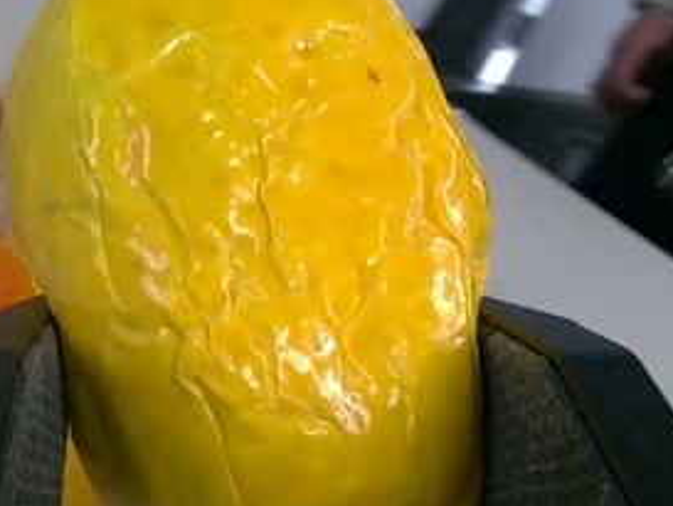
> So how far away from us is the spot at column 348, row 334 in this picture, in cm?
The spot at column 348, row 334 sits about 8.8 cm away.
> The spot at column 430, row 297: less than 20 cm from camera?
yep
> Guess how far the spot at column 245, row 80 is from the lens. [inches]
3.7 in.
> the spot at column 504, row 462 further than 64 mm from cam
yep
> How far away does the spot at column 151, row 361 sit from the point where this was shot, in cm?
The depth is 8.5 cm.
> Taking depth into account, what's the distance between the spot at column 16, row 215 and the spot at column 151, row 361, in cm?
It's about 2.4 cm.
